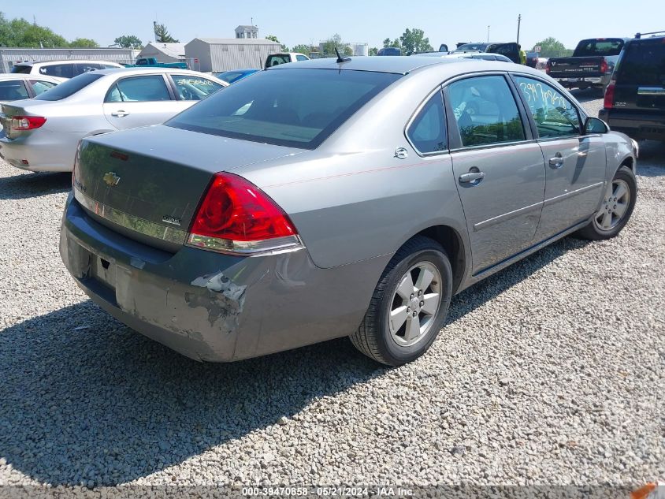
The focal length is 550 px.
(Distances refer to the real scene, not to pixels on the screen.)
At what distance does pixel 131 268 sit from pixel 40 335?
1.38 metres

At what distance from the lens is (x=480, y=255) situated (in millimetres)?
3411

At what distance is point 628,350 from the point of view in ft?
10.9

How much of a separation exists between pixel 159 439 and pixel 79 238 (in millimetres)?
1091

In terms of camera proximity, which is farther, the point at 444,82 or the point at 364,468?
the point at 444,82

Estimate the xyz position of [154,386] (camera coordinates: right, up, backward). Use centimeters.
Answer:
(-94, -73, -291)

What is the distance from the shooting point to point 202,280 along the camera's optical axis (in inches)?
89.2

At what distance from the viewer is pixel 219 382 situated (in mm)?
2968

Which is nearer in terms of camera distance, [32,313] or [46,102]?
[32,313]

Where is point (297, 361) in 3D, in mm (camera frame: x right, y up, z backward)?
(-203, -648, -3180)

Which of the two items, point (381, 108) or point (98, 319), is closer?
point (381, 108)

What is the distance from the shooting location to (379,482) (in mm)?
2289

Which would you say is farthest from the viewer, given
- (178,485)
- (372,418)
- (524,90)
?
(524,90)

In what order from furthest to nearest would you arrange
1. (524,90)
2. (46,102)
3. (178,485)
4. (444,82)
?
(46,102), (524,90), (444,82), (178,485)

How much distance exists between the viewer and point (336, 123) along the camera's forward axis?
2766 millimetres

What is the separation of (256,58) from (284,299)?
234 ft

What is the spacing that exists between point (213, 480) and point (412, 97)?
2134 millimetres

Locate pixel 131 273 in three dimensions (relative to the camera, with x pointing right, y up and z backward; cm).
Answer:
(-91, -11, -248)

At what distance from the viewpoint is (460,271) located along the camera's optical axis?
3.33 m

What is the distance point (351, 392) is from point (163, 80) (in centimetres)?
640

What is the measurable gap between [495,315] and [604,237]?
7.03ft

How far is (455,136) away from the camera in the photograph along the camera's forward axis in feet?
10.4

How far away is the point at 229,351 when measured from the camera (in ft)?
7.81
